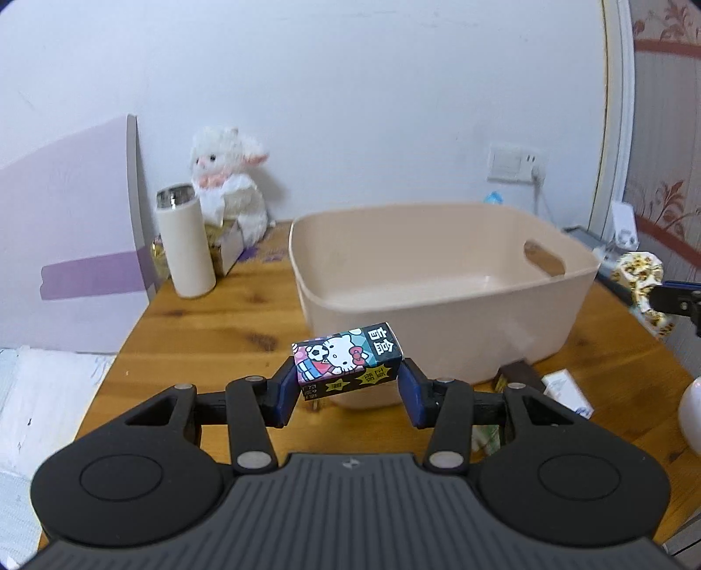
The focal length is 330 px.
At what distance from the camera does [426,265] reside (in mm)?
424

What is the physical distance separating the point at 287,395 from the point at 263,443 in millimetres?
47

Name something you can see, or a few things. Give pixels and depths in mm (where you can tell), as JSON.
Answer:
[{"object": "wooden table", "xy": [218, 324], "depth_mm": 377}, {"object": "beige bin", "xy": [443, 289]}]

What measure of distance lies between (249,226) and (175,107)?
0.32 metres

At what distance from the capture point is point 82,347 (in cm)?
62.9

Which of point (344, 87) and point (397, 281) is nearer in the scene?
point (397, 281)

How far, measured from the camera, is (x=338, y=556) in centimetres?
3.6

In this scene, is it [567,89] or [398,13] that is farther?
[567,89]

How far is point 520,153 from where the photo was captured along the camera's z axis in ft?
2.16

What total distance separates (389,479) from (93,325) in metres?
0.85

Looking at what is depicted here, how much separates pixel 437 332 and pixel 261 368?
0.606 feet

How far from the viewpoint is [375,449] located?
23.5 cm

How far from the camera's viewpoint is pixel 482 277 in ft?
1.45

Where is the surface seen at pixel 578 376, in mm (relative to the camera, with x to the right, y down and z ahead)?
(246, 98, 282)

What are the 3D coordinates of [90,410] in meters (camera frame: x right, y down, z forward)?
(-0.274, 0.131, 0.241)

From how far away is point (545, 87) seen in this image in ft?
1.88

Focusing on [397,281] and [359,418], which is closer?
[359,418]

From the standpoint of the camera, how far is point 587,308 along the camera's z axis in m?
0.39
